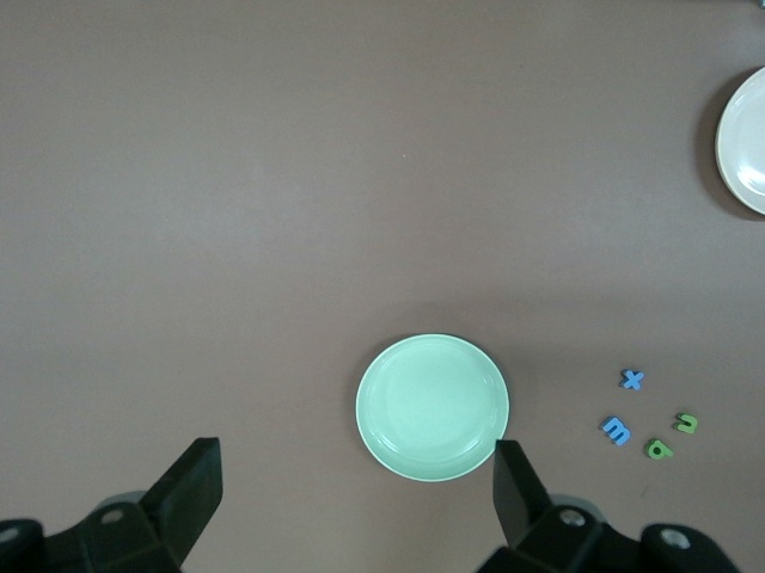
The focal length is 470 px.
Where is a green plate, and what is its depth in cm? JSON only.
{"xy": [432, 399], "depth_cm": 62.5}
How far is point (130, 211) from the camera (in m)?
0.60
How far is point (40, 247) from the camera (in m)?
0.61
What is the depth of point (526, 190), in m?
0.61
